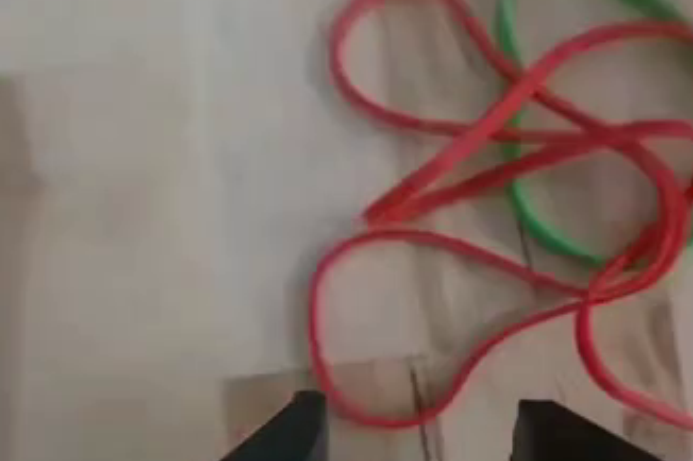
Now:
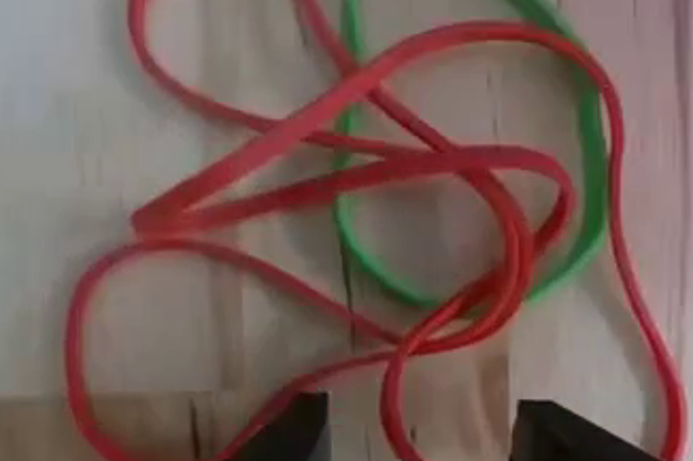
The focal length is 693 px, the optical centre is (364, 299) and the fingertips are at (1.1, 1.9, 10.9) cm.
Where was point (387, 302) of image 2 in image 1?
[562, 263]
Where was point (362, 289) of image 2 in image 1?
[539, 255]
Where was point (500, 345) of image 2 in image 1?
[663, 290]
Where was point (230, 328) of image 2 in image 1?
[434, 298]
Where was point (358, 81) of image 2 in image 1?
[525, 85]
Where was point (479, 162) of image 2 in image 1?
[629, 137]
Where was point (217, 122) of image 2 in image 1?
[408, 134]
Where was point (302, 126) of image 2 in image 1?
[483, 126]
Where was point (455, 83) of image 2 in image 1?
[603, 75]
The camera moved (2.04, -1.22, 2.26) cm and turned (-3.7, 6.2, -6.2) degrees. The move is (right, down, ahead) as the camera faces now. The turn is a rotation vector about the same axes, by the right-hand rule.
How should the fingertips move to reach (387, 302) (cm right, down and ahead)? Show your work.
In image 1: (562, 263)
Lens distortion: small
Without the rotation = (562, 263) rotated by (3.7, -6.2, 6.2) degrees = (489, 237)
Parallax in x = 489 − 387 = 102 px
Pixels from centre = 489 − 364 = 125 px
Depth = (focal length × move right − pixels from centre × move ahead) ÷ parallax = (693 × 2.04 − 125 × 2.26) ÷ 102 = (1413.72 − 282.5) ÷ 102 = 1131.22 ÷ 102 = 11.1 cm
Right of the camera = (x − centre x) × depth ÷ focal length = (387 − 364) × 11.1 ÷ 693 = 0.4 cm
Down from the camera = (y − centre y) × depth ÷ focal length = (302 − 299) × 11.1 ÷ 693 = 0.0 cm
Offset = (right, down, depth) − fingertips = (0.4, 0.0, 11.1) − (1.1, 1.9, 10.9) = (-0.7, -1.9, 0.2) cm
Between the fingers? maybe
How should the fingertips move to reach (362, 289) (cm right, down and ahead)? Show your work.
In image 1: (539, 255)
Lens distortion: small
Without the rotation = (539, 255) rotated by (3.7, -6.2, 6.2) degrees = (468, 226)
Parallax in x = 468 − 362 = 106 px
Pixels from centre = 468 − 364 = 104 px
Depth = (focal length × move right − pixels from centre × move ahead) ÷ parallax = (693 × 2.04 − 104 × 2.26) ÷ 106 = (1413.72 − 235.04) ÷ 106 = 1178.68 ÷ 106 = 11.1 cm
Right of the camera = (x − centre x) × depth ÷ focal length = (362 − 364) × 11.1 ÷ 693 = 0.0 cm
Down from the camera = (y − centre y) × depth ÷ focal length = (289 − 299) × 11.1 ÷ 693 = -0.2 cm
Offset = (right, down, depth) − fingertips = (0.0, -0.2, 11.1) − (1.1, 1.9, 10.9) = (-1.1, -2.1, 0.2) cm
Between the fingers? no
